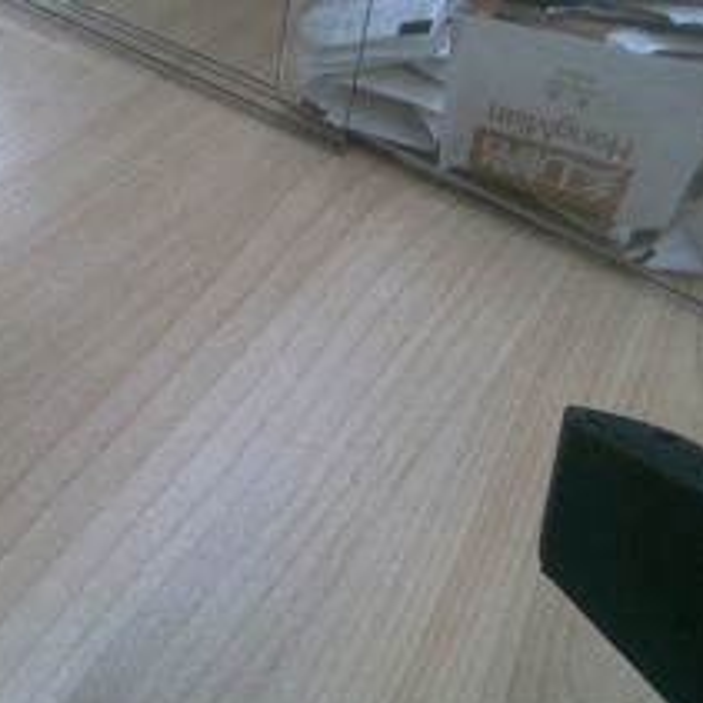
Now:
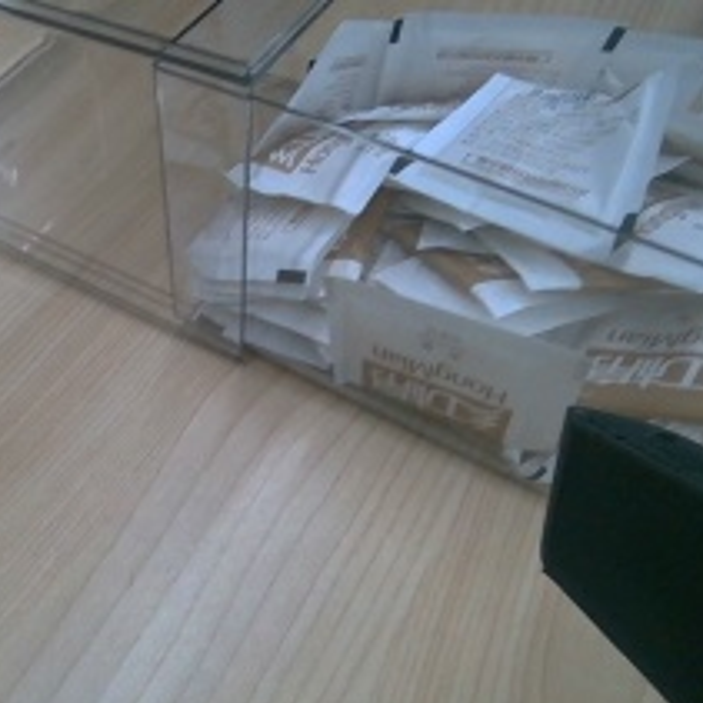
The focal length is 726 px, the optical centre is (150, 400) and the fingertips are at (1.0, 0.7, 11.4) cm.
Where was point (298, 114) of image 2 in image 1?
out of view
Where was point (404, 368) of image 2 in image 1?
[522, 129]
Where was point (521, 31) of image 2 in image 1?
out of view
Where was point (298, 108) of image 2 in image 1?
out of view
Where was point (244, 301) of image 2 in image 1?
[357, 71]
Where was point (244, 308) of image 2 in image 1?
[356, 80]
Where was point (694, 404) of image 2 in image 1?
out of view
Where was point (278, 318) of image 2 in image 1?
[390, 89]
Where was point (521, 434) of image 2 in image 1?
[636, 209]
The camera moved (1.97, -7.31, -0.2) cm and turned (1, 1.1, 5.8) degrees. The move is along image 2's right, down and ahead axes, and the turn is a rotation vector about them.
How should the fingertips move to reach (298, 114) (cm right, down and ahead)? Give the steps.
Match in image 1: out of view, so can't triangulate
Estimated depth ≈ 23.6 cm
Right of the camera = (x - centre x) * depth / focal length = (298 - 150) * 23.6 / 726 = 4.8 cm
Down from the camera = (y - centre y) * depth / focal length = (114 - 400) * 23.6 / 726 = -9.3 cm
Offset = (right, down, depth) - fingertips = (4.8, -9.3, 23.6) - (1.0, 0.7, 11.4) = (3.8, -10.0, 12.2) cm
If I closed now, would that point be between the fingertips? no
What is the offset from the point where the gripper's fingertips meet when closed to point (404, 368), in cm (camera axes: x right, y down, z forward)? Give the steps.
Match in image 1: (522, 129)
Lens distortion: small
Without the rotation = (522, 129) rotated by (-1, -1.1, -5.8) degrees = (474, 111)
Shift in y = 111 - 368 = -257 px
Pixels from centre = 111 - 400 = -289 px
Depth = (focal length * move down - pixels from centre * move ahead) / shift = (726 * (-7.31) - (-289) * (-0.2)) / (-257) = (-5307.06 - 57.8) / (-257) = -5364.86 / (-257) = 20.9 cm
Right of the camera = (x - centre x) * depth / focal length = (404 - 150) * 20.9 / 726 = 7.3 cm
Down from the camera = (y - centre y) * depth / focal length = (368 - 400) * 20.9 / 726 = -0.9 cm
Offset = (right, down, depth) - fingertips = (7.3, -0.9, 20.9) - (1.0, 0.7, 11.4) = (6.3, -1.6, 9.5) cm
If I closed now, would that point be between the fingertips? no
